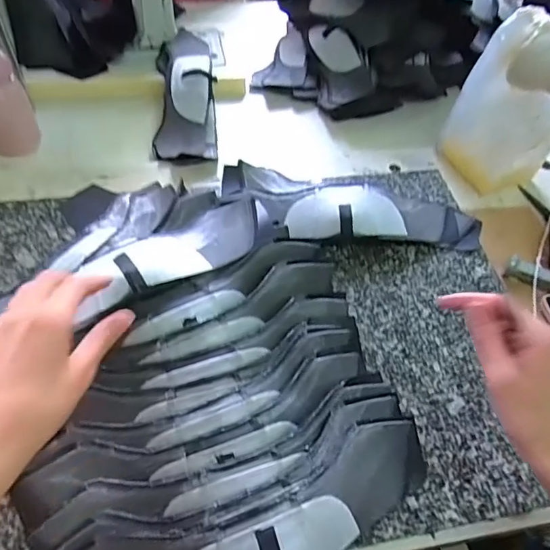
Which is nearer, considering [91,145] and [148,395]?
[148,395]

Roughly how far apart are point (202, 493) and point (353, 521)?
5.16 inches

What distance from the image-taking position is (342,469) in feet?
1.354

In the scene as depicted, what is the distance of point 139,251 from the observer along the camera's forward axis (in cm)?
47.9

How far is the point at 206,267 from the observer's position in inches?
19.39

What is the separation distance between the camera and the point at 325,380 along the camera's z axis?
18.37 inches

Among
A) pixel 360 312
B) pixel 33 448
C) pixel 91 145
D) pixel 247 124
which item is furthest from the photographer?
pixel 247 124

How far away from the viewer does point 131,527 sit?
0.371 m

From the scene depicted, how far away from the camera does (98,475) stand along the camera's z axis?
400 millimetres

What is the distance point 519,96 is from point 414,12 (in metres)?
0.270

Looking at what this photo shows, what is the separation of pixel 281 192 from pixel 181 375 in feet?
1.022

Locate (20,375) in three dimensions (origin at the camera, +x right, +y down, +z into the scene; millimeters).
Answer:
(-159, 63, 300)

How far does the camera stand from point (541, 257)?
630 millimetres

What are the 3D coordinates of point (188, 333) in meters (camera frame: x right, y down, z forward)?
(-0.082, 0.056, 0.457)

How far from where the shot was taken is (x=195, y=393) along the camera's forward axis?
41.9 centimetres

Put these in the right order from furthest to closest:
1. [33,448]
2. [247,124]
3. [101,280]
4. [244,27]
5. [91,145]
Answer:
[244,27] → [247,124] → [91,145] → [101,280] → [33,448]

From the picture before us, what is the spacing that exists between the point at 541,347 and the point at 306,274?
0.777 feet

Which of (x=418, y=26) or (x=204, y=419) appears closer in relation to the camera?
(x=204, y=419)

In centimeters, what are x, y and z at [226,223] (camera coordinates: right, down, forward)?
(-5.5, -5.8, 54.3)

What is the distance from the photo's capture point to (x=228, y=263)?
1.650ft

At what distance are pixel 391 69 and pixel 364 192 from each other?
13.50 inches

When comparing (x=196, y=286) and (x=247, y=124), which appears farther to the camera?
(x=247, y=124)

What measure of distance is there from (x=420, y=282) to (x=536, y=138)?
0.253 metres
